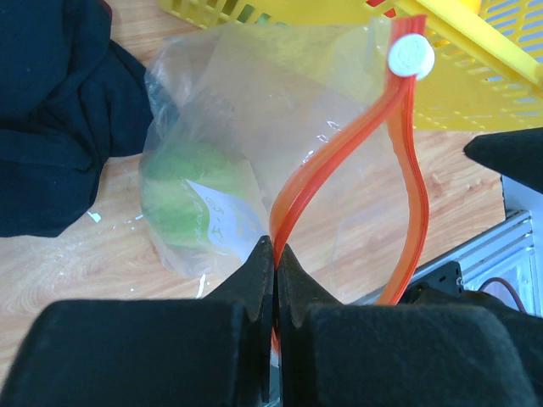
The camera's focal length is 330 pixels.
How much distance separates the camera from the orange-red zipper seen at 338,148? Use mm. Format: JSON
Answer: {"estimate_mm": 123}
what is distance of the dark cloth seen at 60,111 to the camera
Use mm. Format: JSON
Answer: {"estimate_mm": 264}
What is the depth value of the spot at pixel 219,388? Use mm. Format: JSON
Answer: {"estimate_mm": 33}
